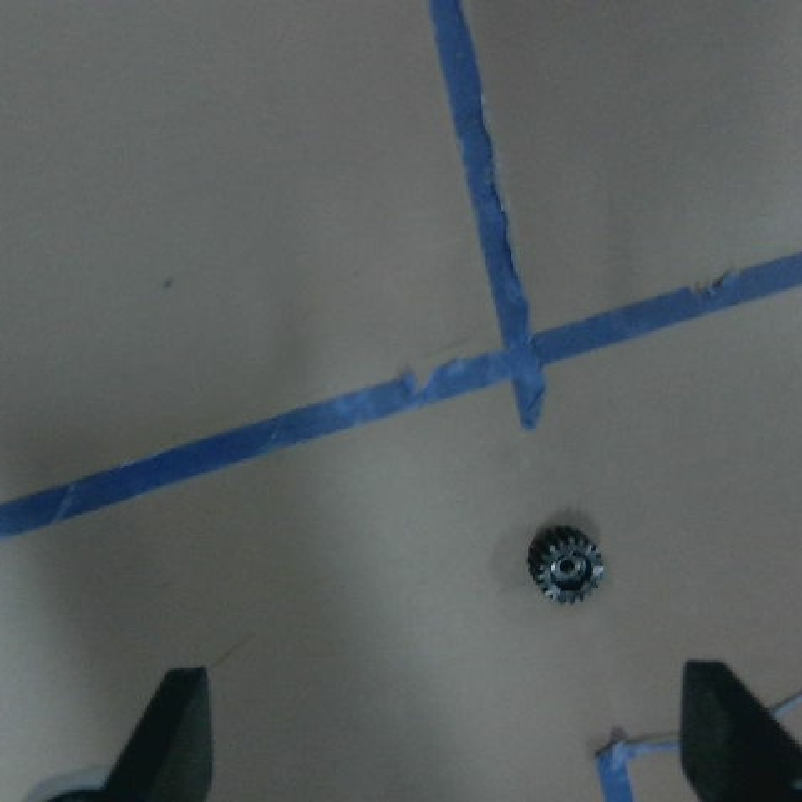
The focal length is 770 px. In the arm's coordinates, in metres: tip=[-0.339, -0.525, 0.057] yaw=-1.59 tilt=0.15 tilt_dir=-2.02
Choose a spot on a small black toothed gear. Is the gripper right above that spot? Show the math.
Small black toothed gear: at (567, 568)
Going straight down, the gripper lands at: (386, 544)
Error right in the picture ≈ 0.056 m
Error up in the picture ≈ -0.010 m
Picture right, in the arm's axes = (cos(yaw), sin(yaw)) = (cos(-1.59), sin(-1.59)) = (-0.019, -1.000)
Picture up, in the arm's axes = (-sin(yaw), cos(yaw)) = (1.000, -0.019)
Move = error right × picture right + error up × picture up = 0.056 × (-0.019, -1.000) + (-0.010) × (1.000, -0.019) = (-0.011, -0.056) m
Target = tip + move = (-0.339, -0.525) + (-0.011, -0.056) = (-0.350, -0.581) m
Distance to move = √((-0.011)² + (-0.056)²) = 0.057 m
Lined up (within 0.02 m)? 0.057 ≥ 0.02, so no
